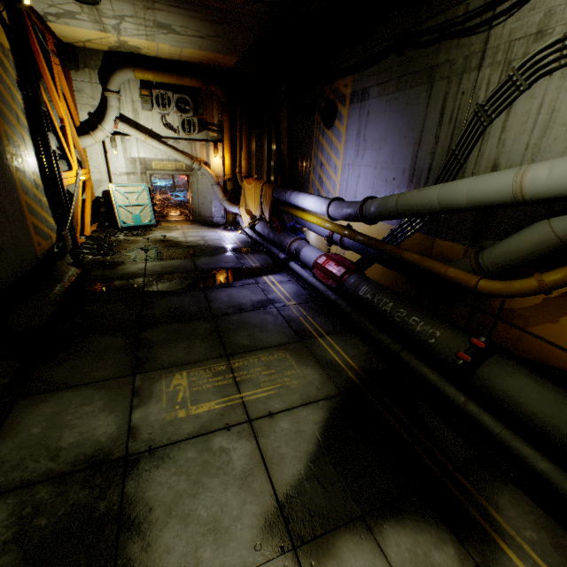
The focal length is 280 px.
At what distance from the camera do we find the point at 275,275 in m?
8.95

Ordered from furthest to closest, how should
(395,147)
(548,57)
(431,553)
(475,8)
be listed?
(395,147) → (475,8) → (548,57) → (431,553)

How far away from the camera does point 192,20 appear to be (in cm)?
872

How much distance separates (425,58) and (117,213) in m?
12.8

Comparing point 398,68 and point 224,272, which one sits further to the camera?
point 224,272

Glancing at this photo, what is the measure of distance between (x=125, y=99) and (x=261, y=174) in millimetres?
6925

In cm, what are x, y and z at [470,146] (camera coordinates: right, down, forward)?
(335, -244, 506)

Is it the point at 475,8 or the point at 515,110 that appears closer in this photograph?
the point at 515,110

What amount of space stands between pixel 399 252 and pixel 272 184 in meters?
7.44

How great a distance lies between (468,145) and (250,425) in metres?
5.96

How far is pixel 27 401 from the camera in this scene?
400cm

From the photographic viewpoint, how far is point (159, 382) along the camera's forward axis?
4461mm

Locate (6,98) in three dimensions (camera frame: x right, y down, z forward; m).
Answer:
(-5.97, -3.98, 6.11)

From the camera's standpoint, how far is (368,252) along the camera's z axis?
6930 millimetres

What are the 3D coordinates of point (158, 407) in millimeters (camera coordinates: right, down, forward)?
(-1777, 1752, 4020)

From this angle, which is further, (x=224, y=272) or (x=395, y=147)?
(x=224, y=272)

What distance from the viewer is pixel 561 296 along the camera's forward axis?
13.7 feet

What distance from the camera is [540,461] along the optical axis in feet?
10.5

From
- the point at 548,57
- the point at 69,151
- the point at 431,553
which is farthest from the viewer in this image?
the point at 69,151

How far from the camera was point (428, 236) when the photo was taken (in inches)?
243

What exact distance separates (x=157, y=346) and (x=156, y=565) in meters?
3.35

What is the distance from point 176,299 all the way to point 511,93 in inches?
298

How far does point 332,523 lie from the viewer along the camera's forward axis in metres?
2.81
